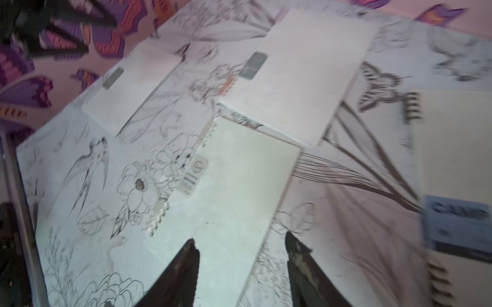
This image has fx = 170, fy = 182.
[request] Please say distance from gripper finger tip until the CAMP notebook seen at (224, 199). No need to be exact.
[reply] Approximately 0.16 m.
